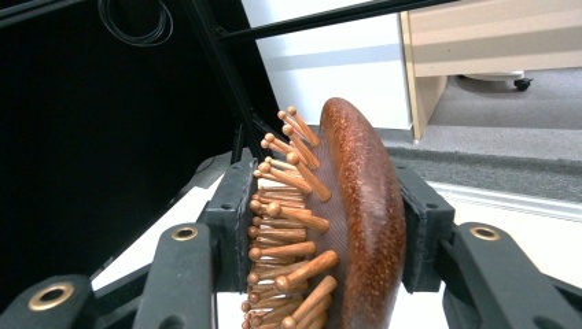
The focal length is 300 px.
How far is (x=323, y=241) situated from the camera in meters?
0.08

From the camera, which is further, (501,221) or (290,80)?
(290,80)

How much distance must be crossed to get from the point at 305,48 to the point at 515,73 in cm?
103.6

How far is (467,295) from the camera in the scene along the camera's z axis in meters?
0.07

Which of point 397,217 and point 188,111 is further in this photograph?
point 188,111

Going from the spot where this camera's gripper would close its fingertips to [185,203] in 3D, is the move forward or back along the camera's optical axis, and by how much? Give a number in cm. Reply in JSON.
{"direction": "forward", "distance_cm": 39.4}

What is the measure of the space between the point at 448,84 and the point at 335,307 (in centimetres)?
195.3

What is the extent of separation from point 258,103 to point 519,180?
111.8 cm

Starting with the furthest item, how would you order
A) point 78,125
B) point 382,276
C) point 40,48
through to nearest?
point 78,125, point 40,48, point 382,276

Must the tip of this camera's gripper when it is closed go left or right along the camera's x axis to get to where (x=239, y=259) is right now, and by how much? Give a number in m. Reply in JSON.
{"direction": "left", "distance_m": 0.022}

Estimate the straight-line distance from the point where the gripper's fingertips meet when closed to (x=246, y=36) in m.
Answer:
1.21

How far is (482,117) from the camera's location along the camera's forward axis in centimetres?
140.2

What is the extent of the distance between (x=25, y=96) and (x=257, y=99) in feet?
2.82

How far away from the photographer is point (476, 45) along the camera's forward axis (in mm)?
1054

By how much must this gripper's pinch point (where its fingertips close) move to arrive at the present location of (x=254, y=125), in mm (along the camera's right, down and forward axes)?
(-188, -203, 1401)

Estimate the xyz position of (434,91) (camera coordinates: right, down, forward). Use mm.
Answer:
(736, -372, 1512)

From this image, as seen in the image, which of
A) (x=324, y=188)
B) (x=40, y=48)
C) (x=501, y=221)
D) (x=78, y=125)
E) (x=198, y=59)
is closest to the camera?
(x=324, y=188)

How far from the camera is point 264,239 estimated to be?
0.283 ft

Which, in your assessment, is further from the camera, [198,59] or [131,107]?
[198,59]

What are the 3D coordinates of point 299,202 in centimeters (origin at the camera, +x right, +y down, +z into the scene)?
(0.3, 1.3, 9.9)

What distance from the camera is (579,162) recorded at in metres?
1.05

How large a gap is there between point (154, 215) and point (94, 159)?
39.6 centimetres

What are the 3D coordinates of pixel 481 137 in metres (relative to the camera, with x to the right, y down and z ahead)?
(0.839, -0.116, 1.300)

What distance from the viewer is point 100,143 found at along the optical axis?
117.9 centimetres

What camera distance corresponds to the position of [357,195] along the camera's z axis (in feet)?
0.23

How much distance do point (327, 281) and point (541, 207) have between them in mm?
1201

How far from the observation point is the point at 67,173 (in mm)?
1106
